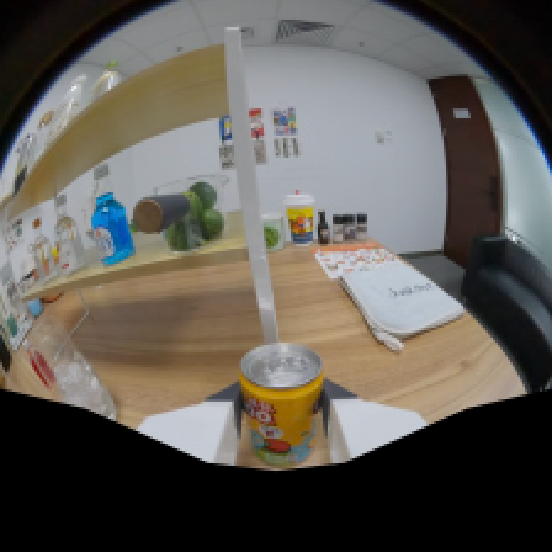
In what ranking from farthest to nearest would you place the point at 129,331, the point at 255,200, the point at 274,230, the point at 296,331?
1. the point at 274,230
2. the point at 129,331
3. the point at 296,331
4. the point at 255,200

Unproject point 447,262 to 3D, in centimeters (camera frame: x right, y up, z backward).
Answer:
(213.4, 18.8, -204.4)

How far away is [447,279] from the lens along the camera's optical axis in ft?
5.572

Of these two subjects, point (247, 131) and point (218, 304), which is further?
point (218, 304)

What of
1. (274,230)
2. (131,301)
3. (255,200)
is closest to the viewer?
(255,200)

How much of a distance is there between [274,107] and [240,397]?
6.901ft

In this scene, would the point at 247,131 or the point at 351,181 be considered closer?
the point at 247,131

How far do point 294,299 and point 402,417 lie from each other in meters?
0.313

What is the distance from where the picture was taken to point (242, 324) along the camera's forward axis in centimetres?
32.5

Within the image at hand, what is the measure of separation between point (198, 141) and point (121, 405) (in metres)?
2.013

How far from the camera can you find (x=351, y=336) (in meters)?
0.275

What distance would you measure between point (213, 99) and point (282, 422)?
0.308 meters

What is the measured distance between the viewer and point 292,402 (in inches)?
3.65

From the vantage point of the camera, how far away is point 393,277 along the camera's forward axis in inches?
14.50

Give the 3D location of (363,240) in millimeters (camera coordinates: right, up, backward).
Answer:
(268, 114, -617)

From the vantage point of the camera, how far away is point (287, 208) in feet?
1.893

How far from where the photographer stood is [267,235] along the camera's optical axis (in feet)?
1.895

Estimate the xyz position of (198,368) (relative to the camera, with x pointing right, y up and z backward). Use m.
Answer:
(-0.100, -0.117, -0.247)

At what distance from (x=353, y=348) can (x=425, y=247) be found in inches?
105.49

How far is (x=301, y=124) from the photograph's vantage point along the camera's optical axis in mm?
1568

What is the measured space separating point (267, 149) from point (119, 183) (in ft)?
4.493

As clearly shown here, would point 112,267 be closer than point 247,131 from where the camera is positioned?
No

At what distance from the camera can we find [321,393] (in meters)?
0.106
